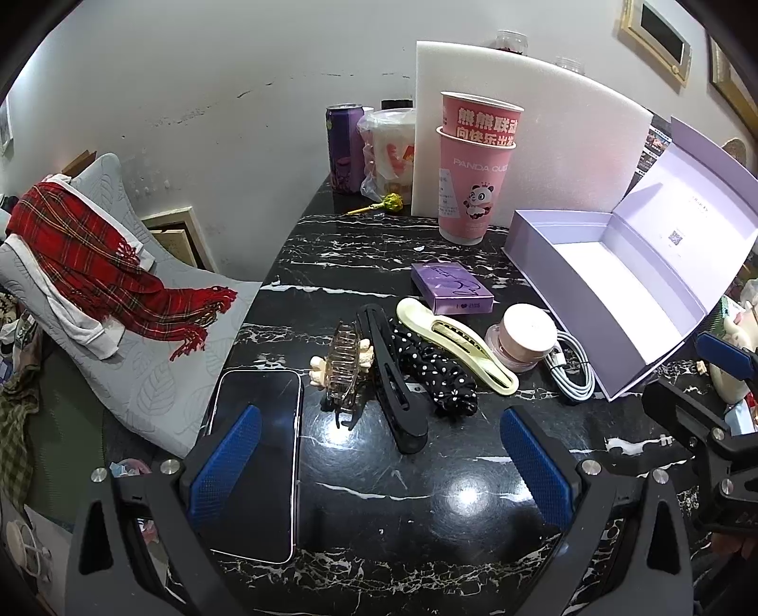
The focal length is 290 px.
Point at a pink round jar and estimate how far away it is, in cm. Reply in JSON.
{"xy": [528, 334], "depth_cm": 20.8}
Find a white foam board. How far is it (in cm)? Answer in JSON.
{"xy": [545, 142], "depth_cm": 27.1}
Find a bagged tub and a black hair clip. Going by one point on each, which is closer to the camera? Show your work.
Bagged tub: at (389, 142), depth ≈ 33.6 cm
Black hair clip: at (391, 375), depth ≈ 20.6 cm
Depths: 20.6 < 33.6
Closer: black hair clip
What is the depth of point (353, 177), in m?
0.404
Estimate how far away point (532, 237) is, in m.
0.274
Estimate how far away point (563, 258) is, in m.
0.235
